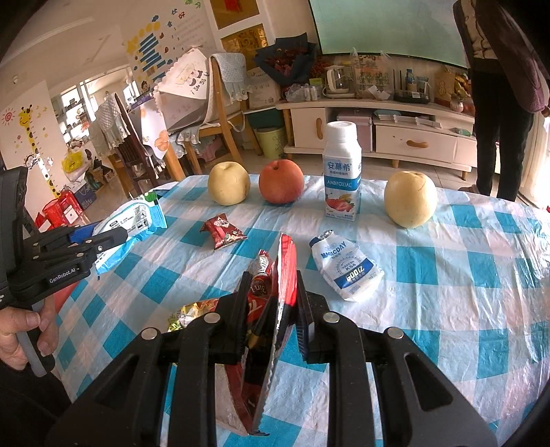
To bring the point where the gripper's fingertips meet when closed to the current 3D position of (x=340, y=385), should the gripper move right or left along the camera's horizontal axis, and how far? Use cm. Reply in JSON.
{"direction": "right", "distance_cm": 1.8}

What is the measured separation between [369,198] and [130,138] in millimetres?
1442

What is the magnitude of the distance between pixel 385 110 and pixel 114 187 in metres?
3.185

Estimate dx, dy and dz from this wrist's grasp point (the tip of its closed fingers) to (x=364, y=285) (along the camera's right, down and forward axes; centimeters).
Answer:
(9.2, 2.5, 6.2)

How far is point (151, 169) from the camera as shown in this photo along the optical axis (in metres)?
1.325

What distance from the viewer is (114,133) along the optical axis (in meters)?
1.038

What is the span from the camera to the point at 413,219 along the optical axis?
231 mm

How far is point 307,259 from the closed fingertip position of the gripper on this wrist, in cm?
13.8

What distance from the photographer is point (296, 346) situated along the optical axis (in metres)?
0.179

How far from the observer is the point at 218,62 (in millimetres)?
966

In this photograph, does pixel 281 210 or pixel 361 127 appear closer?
pixel 281 210

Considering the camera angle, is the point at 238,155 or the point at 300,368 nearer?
the point at 300,368

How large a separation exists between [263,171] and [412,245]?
256 millimetres

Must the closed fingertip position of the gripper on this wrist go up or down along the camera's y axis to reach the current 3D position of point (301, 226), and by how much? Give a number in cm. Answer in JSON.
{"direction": "up", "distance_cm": 3.4}

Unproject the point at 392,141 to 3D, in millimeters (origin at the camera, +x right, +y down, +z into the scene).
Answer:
(727, -504, 1046)

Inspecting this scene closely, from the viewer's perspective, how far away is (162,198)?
0.488 meters

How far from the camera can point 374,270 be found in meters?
0.201

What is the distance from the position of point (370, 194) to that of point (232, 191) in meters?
0.236

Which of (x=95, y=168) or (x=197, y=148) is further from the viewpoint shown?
(x=95, y=168)

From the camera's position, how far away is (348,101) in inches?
40.74

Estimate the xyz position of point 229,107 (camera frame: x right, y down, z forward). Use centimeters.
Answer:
(-29.3, -81.0, 127.2)

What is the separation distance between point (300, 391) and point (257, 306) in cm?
12.1

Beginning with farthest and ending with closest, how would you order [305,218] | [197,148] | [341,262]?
[197,148] → [305,218] → [341,262]

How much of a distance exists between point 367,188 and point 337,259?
18.2 centimetres

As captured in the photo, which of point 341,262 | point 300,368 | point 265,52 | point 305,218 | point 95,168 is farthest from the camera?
point 95,168

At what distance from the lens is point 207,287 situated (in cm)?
25.5

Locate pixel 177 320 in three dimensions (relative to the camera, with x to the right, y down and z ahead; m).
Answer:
(-0.102, 0.103, 0.195)
